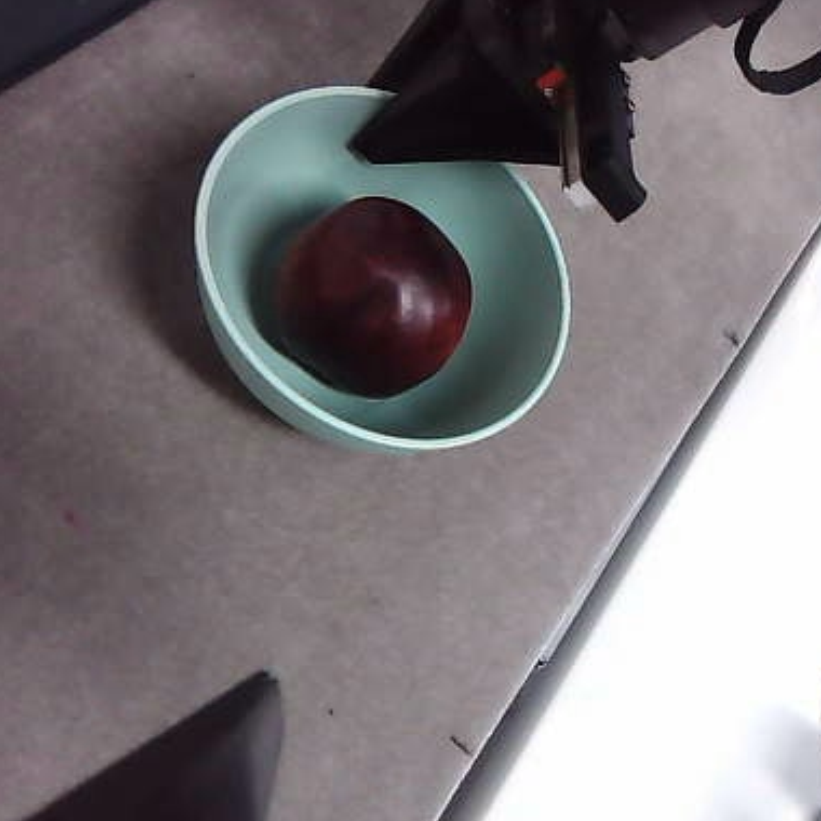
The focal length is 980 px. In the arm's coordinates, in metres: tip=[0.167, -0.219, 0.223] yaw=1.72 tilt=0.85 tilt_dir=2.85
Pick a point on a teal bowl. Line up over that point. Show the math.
Teal bowl: at (284, 167)
Where the gripper would land: (260, 792)
Error right in the image ≈ -0.021 m (as if seen from straight overhead; perspective puts the point's pixel right of the landing spot)
Error up in the image ≈ 0.191 m
Image right, in the arm's axes = (cos(yaw), sin(yaw)) = (cos(1.72), sin(1.72)) = (-0.149, 0.989)
Image up, in the arm's axes = (-sin(yaw), cos(yaw)) = (-0.989, -0.149)
Move = error right · image right + error up · image up = -0.021 · (-0.149, 0.989) + 0.191 · (-0.989, -0.149) = (-0.186, -0.049) m
Target = tip + move = (0.167, -0.219) + (-0.186, -0.049) = (-0.019, -0.268) m
Distance to move = √((-0.186)² + (-0.049)²) = 0.192 m
Already lined up (within 0.02 m)? 0.192 ≥ 0.02, so no
